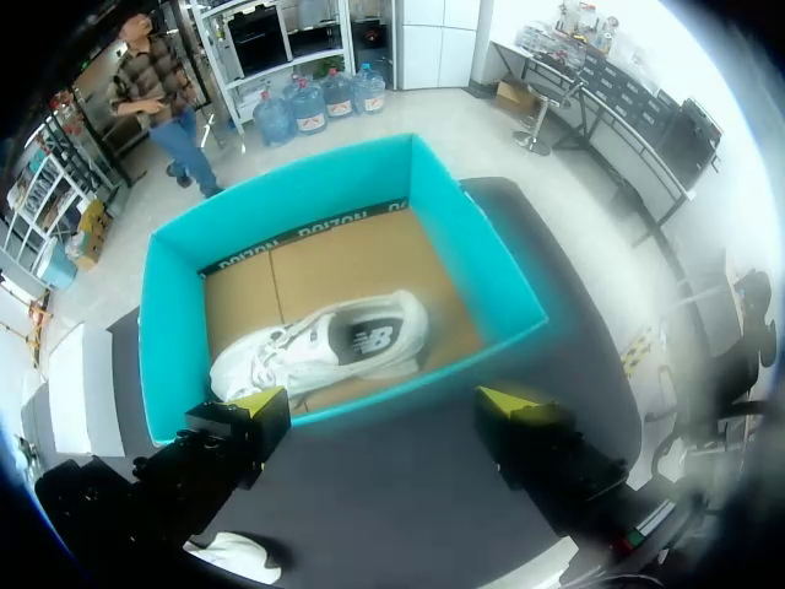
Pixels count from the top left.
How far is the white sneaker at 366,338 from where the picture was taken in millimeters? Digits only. 294
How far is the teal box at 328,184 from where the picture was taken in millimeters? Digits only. 331
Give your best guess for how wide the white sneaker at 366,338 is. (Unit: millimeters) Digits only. 75
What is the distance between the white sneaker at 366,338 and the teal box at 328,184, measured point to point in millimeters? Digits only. 214
